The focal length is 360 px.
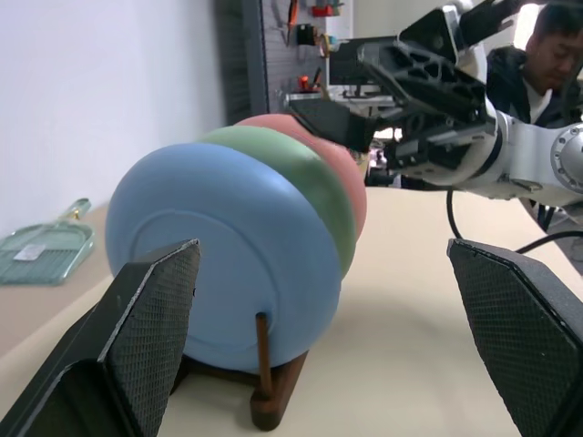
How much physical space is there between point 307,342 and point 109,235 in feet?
0.537

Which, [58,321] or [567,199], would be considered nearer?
[567,199]

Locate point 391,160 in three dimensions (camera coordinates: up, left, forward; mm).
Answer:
(43, -68, 246)

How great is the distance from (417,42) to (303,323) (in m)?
0.211

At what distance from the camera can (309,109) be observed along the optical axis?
0.237 metres

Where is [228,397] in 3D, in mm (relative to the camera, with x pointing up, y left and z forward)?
(-142, 52, 290)

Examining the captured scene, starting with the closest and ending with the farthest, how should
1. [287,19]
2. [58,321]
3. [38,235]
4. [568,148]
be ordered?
[568,148] → [58,321] → [38,235] → [287,19]

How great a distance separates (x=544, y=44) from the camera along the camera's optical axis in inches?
39.48

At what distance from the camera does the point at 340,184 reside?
300 mm

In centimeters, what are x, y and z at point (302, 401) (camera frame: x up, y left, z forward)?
(-14.2, -0.8, 28.4)

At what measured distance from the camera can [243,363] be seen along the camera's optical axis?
0.914ft

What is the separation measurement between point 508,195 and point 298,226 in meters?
0.187

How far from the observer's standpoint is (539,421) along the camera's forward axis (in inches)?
2.58

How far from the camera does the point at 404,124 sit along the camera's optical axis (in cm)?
21.9

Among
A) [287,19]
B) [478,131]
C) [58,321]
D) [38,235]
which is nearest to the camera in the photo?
[478,131]

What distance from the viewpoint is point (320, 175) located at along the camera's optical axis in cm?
28.4

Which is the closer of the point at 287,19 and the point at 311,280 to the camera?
the point at 311,280

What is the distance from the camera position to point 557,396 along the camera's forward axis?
0.062m

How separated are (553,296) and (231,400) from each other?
275 mm

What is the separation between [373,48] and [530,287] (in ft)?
0.487

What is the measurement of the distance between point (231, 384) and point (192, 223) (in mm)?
156

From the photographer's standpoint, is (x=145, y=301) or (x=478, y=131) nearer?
(x=145, y=301)

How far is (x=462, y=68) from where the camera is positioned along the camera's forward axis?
23.7 cm
